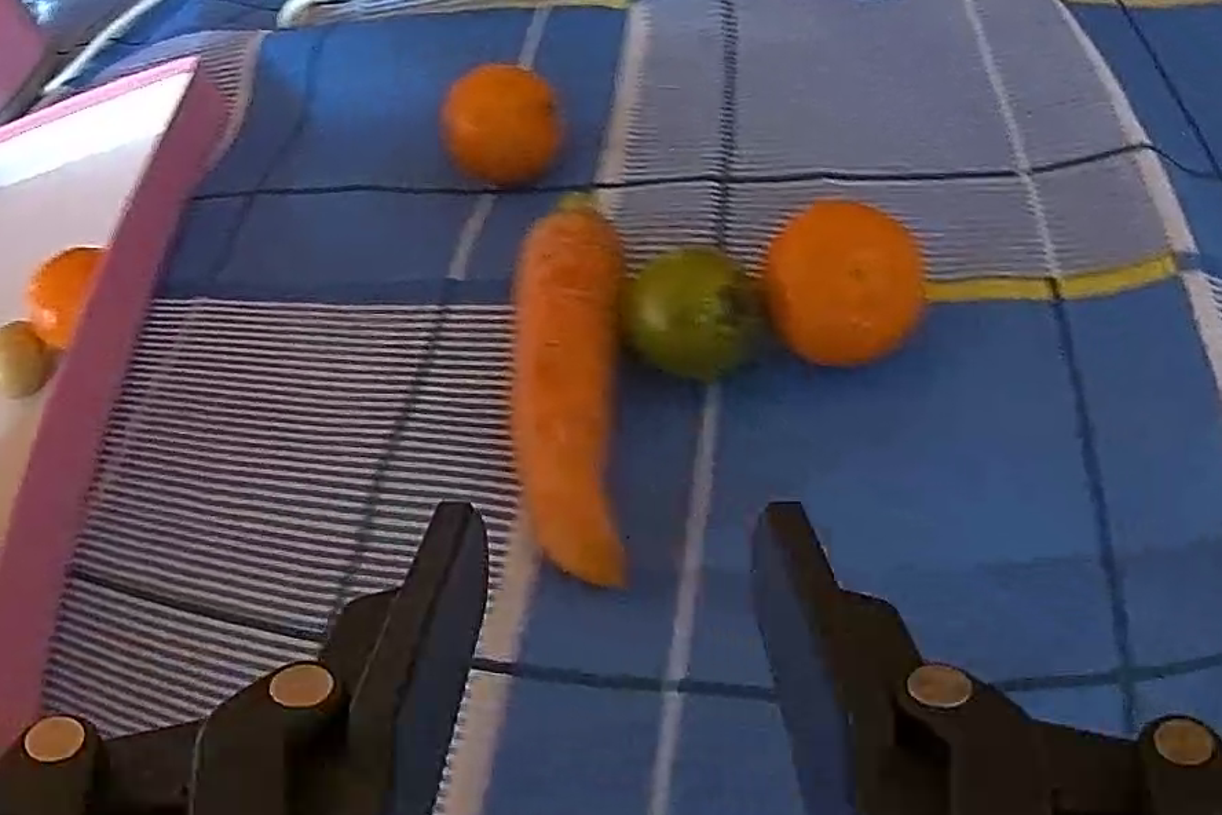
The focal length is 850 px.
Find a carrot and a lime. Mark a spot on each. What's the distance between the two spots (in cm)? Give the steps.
Carrot: pixel (567, 380), depth ≈ 19.2 cm
Lime: pixel (691, 313), depth ≈ 19.3 cm
Offset in the image plane ≈ 3.2 cm
Depth offset = 19.3 - 19.2 = 0.1 cm
Total distance = √(offset in the image plane² + depth offset²) = √(3.2² + 0.1²) = 3.2 cm
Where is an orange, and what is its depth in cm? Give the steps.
Position in the image: (841, 281)
Edge pixels: (761, 283), (929, 283)
Apparent size = 929 - 761 = 168 px
Real size ≈ 4.0 cm
Depth = focal length · real size / apparent size = 850 · 4.0 / 168 = 20.2 cm
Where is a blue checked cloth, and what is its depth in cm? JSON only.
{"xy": [1115, 437], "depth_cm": 17.3}
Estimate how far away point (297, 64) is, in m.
0.332
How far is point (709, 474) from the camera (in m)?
0.190
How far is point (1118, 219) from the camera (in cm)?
21.2
